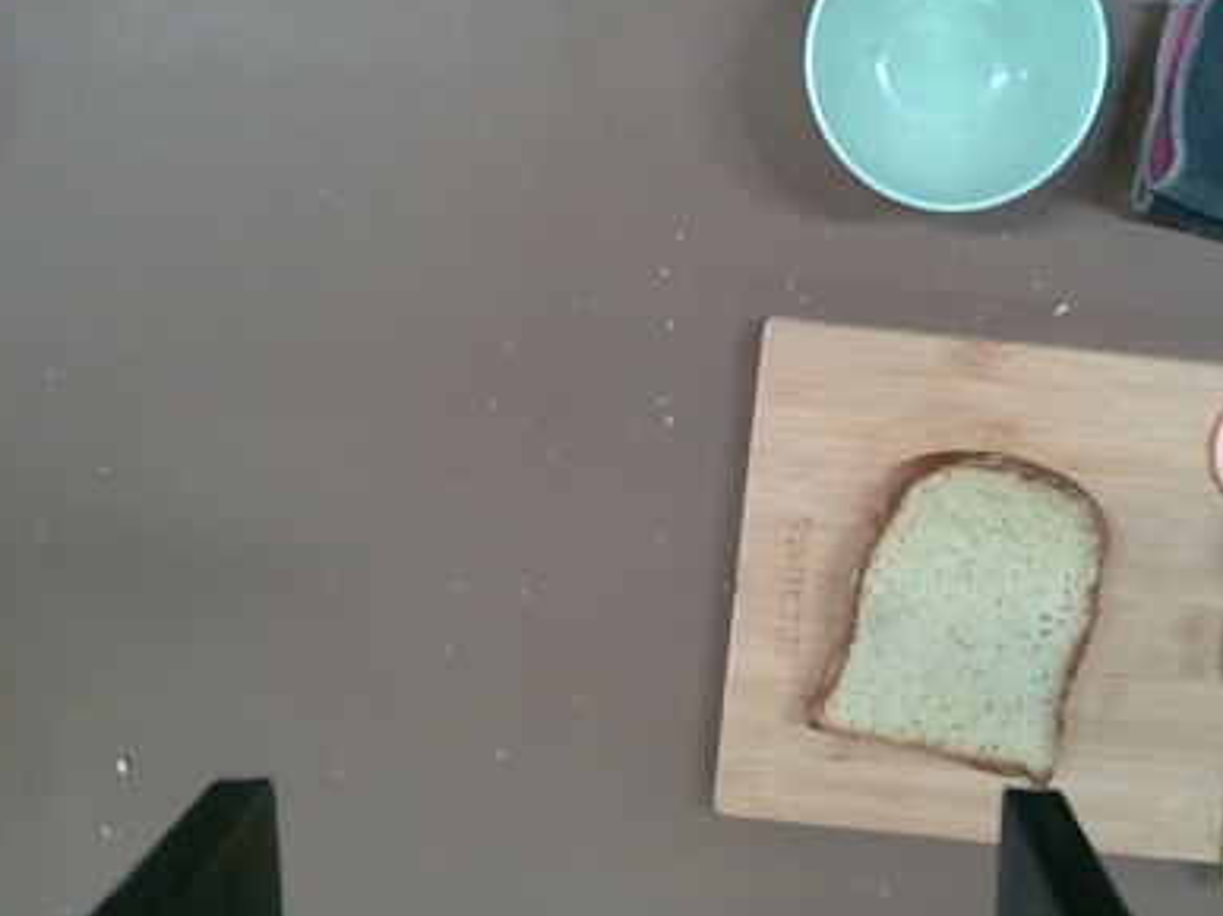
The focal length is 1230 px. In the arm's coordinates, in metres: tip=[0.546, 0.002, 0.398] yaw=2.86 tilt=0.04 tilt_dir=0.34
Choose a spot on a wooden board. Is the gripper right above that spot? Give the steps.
Wooden board: pixel (854, 399)
Spot straight below the gripper: (726, 382)
Offset right in the image ~ 0.057 m
Offset up in the image ~ -0.006 m
Image right, in the arm's axes = (cos(yaw), sin(yaw)) = (cos(2.86), sin(2.86)) = (-0.961, 0.278)
Image up, in the arm's axes = (-sin(yaw), cos(yaw)) = (-0.278, -0.961)
Move = offset right * image right + offset up * image up = 0.057 * (-0.961, 0.278) + (-0.006) * (-0.278, -0.961) = (-0.053, 0.022) m
New position = tip + move = (0.546, 0.002) + (-0.053, 0.022) = (0.493, 0.024) m
Length of the move = sqrt((-0.053)**2 + 0.022**2) = 0.057 m
Lined up (within 0.02 m)? 0.057 >= 0.02, so no
